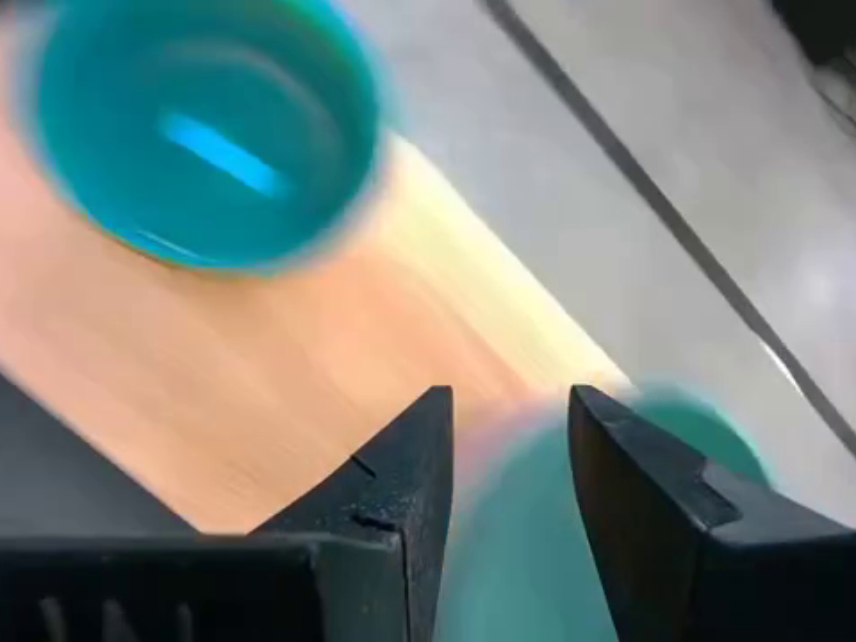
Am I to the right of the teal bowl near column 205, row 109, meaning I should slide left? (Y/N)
Y

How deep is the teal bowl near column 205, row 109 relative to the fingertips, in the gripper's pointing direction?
Around 16.8 cm forward.

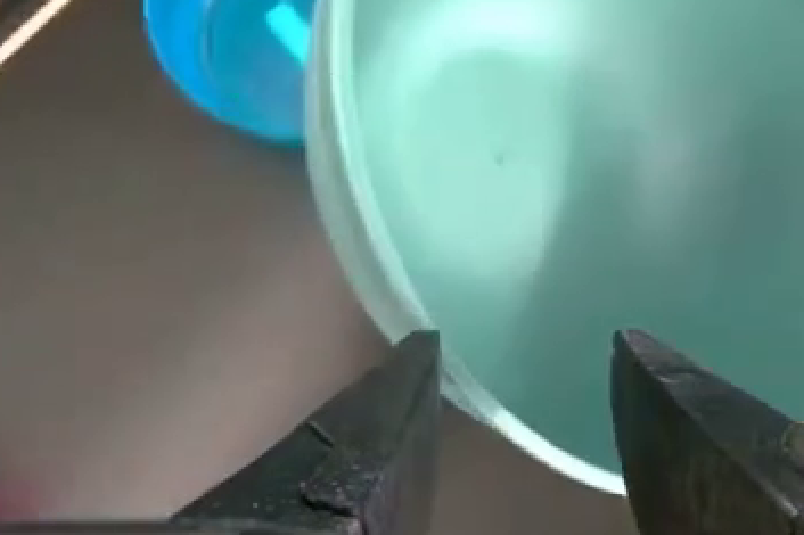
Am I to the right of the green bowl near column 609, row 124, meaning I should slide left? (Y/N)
N

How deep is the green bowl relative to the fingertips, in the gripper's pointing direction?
Around 10.7 cm forward.

